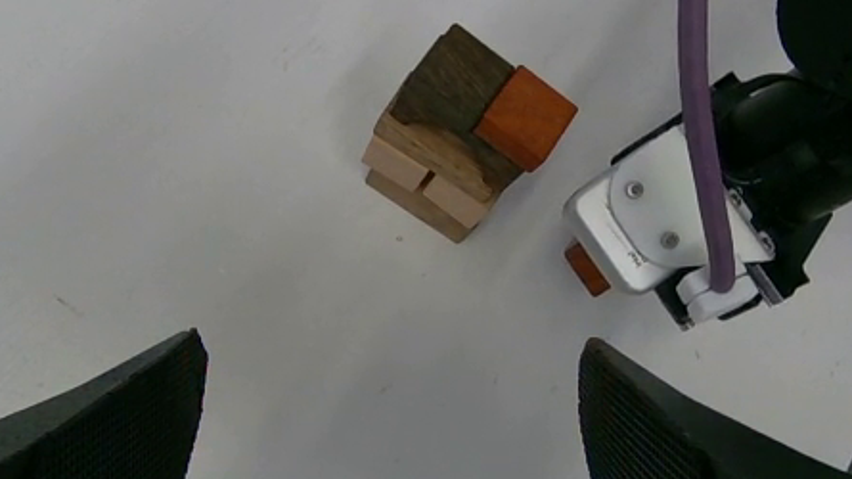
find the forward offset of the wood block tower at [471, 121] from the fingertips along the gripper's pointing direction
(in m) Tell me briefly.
0.144 m in the pointing direction.
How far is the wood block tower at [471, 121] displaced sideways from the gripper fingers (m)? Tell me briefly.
About 0.025 m right, I think.
